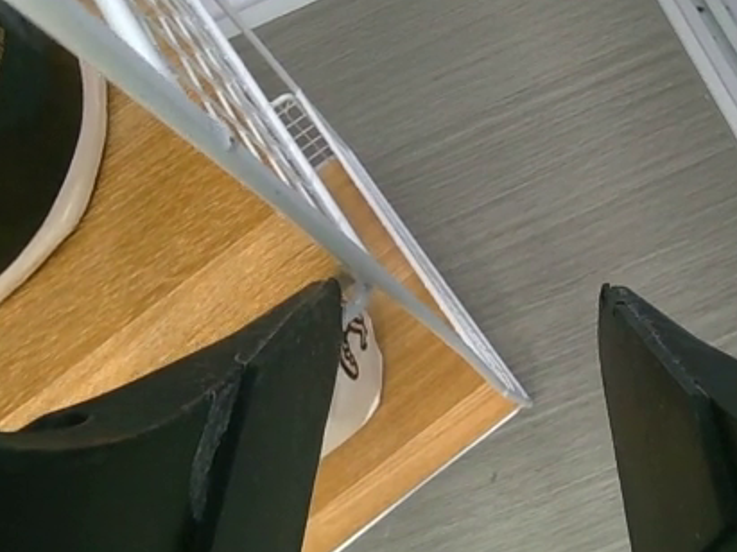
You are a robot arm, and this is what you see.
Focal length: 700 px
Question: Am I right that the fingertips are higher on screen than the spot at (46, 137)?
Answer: No.

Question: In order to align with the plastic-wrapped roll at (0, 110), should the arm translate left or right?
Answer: The plastic-wrapped roll at (0, 110)? left.

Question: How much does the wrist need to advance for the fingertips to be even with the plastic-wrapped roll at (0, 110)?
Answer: Around 0.9 in forward.

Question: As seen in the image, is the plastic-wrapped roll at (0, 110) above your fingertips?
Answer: Yes.

